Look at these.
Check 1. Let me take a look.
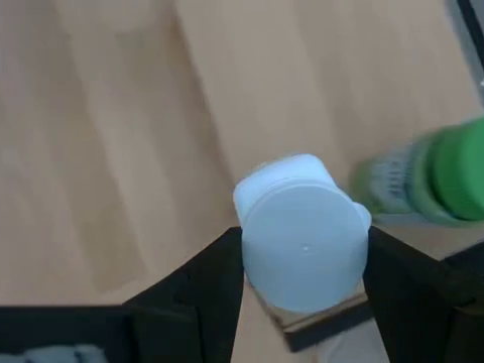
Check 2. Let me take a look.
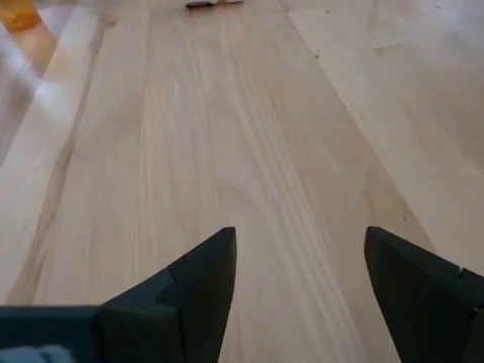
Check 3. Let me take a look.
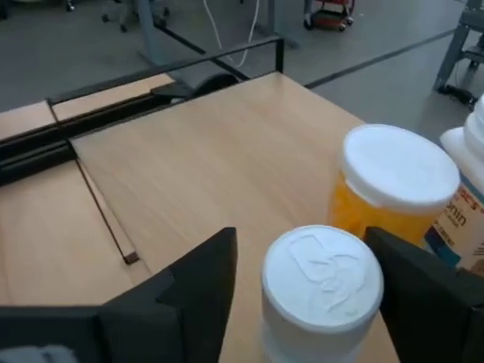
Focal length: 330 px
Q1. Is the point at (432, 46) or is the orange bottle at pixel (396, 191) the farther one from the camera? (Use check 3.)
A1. The point at (432, 46)

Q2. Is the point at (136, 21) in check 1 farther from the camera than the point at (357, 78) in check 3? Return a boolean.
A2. False

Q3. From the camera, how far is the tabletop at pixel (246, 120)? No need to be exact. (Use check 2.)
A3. ~9 inches

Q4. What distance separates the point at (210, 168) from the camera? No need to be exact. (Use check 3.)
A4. ~9 inches

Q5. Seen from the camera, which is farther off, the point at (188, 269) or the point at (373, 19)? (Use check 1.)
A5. The point at (373, 19)

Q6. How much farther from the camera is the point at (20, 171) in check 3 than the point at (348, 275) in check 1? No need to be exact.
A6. 13 inches

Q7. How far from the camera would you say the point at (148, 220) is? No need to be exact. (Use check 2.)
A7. ~7 inches

